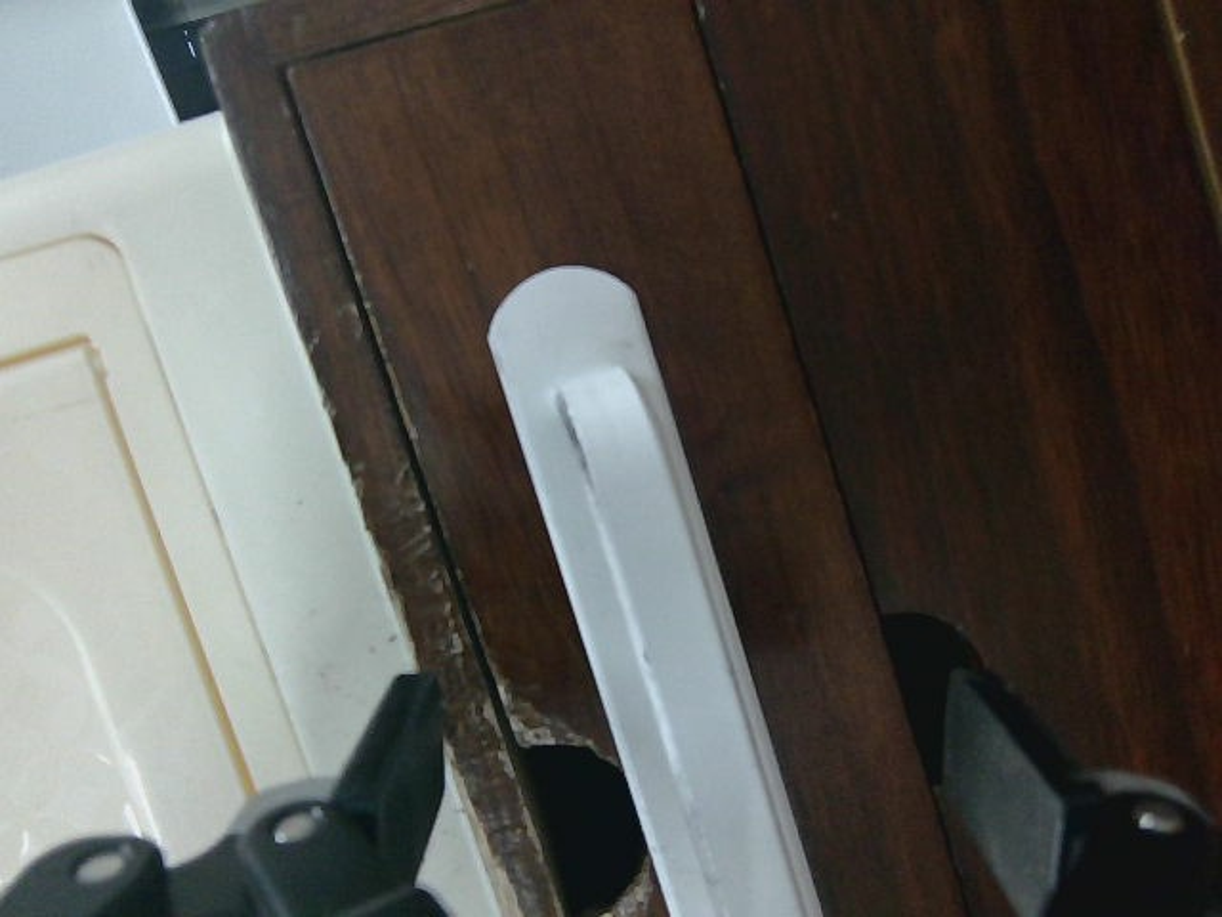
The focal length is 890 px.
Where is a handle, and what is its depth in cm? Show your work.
Location: (569, 342)
Endpoints: (579, 624), (721, 580)
Apparent span = √((721 − 579)² + (624 − 580)²) = 149 px
Real span ≈ 2.8 cm
Distance = focal length × real span ÷ apparent span = 890 × 2.8 ÷ 149 = 16.7 cm
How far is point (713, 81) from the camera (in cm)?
17.9
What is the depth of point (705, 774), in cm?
15.4
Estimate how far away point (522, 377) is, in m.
0.165
